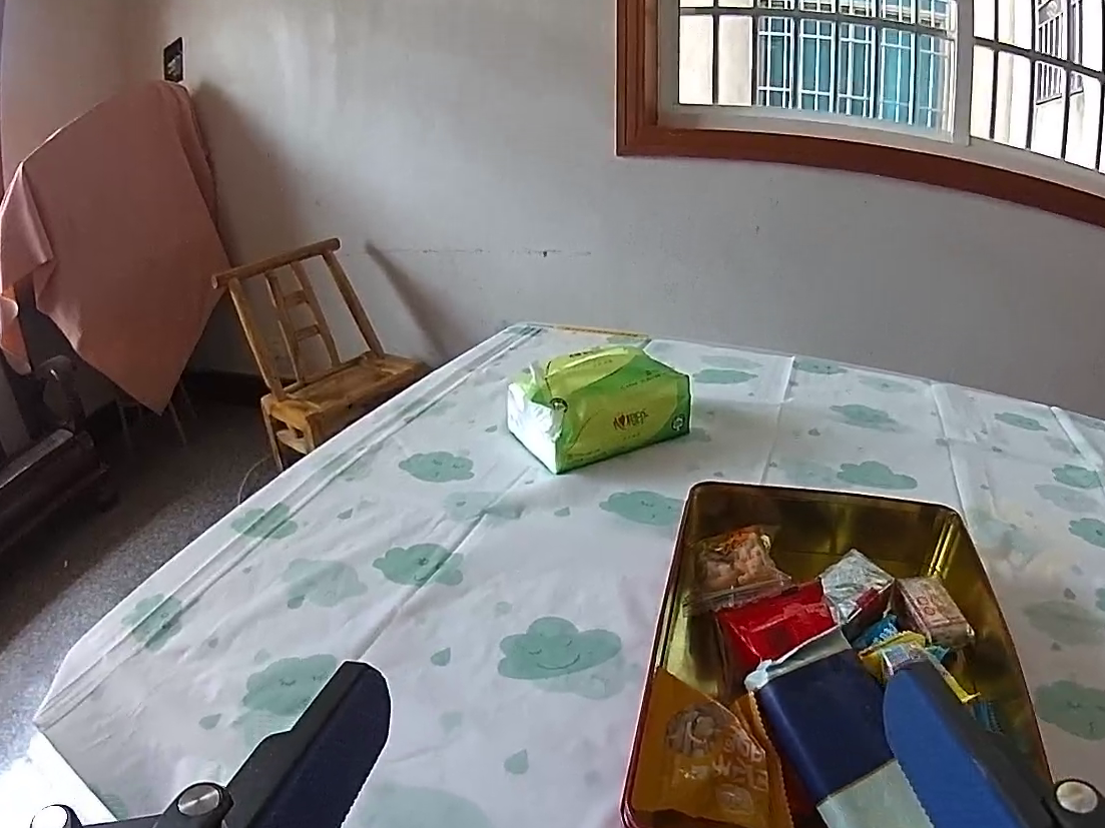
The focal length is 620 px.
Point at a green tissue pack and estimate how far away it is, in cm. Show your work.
Position in the image: (600, 409)
Edge pixels: (508, 431), (685, 374)
Size in the image = sqrt((685 - 508)**2 + (431 - 374)**2) = 186 px
True size ~ 15.8 cm
Depth = focal length * true size / size in the image = 620 * 15.8 / 186 = 52.7 cm
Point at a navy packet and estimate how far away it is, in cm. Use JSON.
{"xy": [825, 720], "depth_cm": 24.3}
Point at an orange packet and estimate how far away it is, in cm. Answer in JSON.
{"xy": [707, 755], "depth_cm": 23.7}
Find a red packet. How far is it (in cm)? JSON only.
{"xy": [775, 622], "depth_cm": 29.6}
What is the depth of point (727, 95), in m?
1.29
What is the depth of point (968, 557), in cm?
32.5
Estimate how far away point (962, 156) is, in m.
1.03
